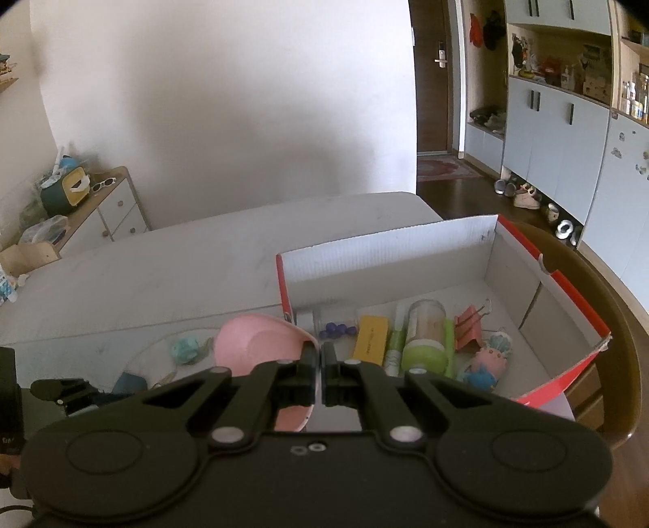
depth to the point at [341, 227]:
52.5 cm
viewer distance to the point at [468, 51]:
188.0 cm
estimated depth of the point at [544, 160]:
153.9 cm
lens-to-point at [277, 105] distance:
101.3 cm
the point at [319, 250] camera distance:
31.0 cm
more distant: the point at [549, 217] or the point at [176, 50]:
The point at [549, 217]
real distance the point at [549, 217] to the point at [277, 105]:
187.7 cm
